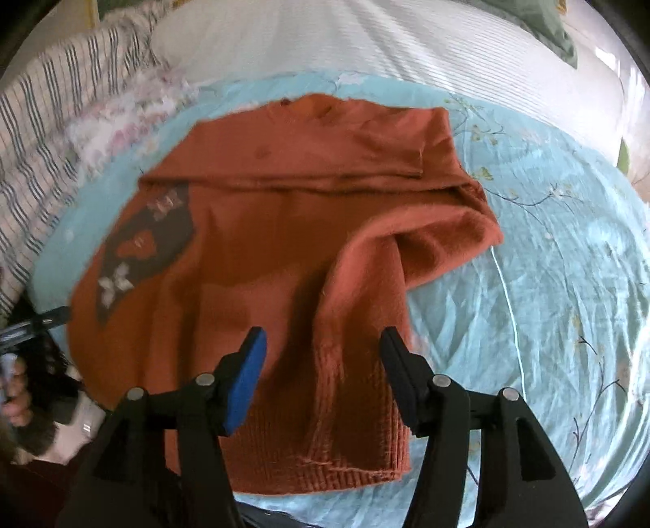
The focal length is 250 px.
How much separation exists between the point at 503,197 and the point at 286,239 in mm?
237

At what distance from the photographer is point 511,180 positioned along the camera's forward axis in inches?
9.17

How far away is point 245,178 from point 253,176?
1.1 cm

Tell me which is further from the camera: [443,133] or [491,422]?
[443,133]

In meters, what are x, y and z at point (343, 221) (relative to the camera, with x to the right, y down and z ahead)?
(0.019, -0.042, 0.223)

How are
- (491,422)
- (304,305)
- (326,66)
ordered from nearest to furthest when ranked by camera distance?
1. (491,422)
2. (304,305)
3. (326,66)

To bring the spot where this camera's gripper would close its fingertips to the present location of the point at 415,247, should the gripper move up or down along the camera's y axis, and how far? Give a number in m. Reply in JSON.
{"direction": "up", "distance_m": 0.051}

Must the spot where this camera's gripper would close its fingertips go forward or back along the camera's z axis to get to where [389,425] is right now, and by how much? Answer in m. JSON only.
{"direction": "back", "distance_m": 0.032}

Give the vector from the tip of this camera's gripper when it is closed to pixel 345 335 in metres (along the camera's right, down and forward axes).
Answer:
(0.012, 0.000, 0.004)

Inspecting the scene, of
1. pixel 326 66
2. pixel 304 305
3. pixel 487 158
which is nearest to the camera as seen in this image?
pixel 304 305

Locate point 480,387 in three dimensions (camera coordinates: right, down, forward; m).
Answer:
(0.093, 0.070, 0.113)

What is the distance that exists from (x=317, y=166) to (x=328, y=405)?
256 mm

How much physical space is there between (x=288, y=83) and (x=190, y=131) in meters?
0.245

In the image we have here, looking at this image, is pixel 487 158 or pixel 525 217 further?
pixel 487 158

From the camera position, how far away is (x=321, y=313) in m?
0.136

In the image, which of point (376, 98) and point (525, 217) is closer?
point (525, 217)

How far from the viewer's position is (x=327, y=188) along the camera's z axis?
255 millimetres

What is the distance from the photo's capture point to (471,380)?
0.386ft

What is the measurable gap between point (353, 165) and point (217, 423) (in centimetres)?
27.7

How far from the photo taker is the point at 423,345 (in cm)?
13.9

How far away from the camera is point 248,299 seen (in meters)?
0.148

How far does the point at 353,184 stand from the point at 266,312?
0.556 ft

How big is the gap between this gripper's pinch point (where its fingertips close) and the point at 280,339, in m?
0.027

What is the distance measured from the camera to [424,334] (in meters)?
0.143

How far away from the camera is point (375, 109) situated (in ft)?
1.128

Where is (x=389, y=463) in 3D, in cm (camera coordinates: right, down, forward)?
(3.1, 9.0, 8.6)

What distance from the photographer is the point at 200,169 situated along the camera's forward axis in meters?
0.299
